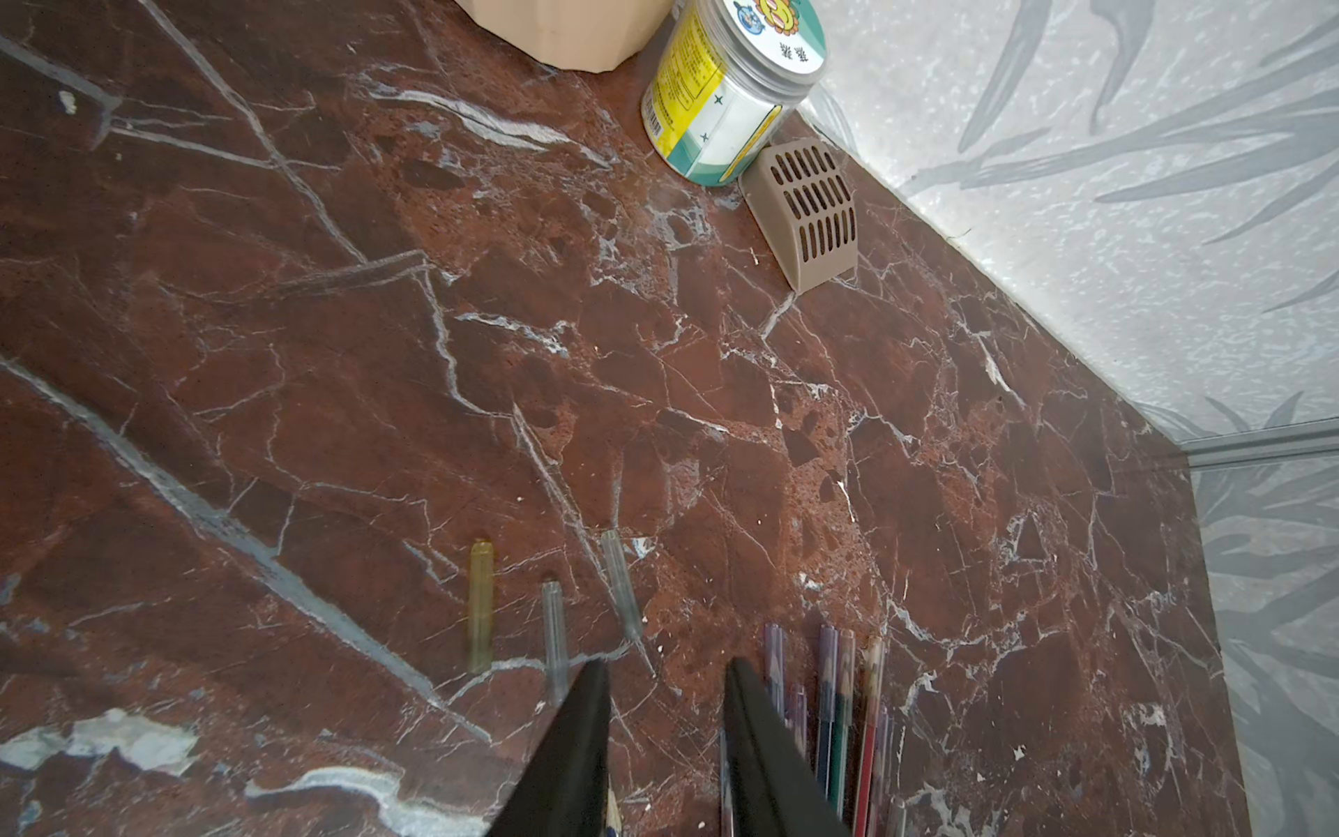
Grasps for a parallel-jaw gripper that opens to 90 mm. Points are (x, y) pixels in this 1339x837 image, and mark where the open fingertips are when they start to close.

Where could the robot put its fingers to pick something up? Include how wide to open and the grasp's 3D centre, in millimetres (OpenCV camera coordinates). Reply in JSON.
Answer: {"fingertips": [[588, 594], [645, 571]], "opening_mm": 31, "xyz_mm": [-23, 75, 227]}

